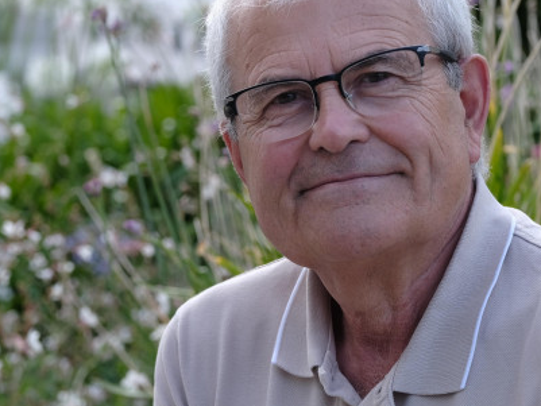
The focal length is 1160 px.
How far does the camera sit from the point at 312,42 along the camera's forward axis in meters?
1.75

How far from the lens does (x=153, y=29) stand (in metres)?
6.38

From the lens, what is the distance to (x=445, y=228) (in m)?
1.81

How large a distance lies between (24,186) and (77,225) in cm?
130

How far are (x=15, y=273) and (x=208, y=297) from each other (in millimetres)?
2768

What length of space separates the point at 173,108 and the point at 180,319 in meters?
4.38

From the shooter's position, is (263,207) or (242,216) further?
(242,216)

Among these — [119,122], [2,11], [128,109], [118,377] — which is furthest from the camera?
[2,11]

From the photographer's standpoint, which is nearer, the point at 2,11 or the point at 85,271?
the point at 85,271

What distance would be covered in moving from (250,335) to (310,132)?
456 mm

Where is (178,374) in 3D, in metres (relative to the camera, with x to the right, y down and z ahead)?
(-0.17, 0.31, 2.10)

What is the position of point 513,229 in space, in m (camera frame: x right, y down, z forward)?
(0.37, 0.04, 1.80)

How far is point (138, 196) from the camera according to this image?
576 centimetres

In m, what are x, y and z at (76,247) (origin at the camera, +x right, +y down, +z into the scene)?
(-0.66, 0.15, 3.93)

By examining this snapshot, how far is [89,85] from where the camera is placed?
809 cm

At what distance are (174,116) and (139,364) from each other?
3075mm

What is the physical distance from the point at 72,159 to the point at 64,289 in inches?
86.7

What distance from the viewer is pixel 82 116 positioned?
6550 mm

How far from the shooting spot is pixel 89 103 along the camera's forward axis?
672cm

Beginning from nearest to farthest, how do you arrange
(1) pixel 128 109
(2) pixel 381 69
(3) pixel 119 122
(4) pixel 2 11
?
(2) pixel 381 69 → (1) pixel 128 109 → (3) pixel 119 122 → (4) pixel 2 11

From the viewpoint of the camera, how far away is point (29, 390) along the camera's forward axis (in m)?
4.25

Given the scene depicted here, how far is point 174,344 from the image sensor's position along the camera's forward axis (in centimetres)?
213

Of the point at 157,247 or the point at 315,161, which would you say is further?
the point at 157,247
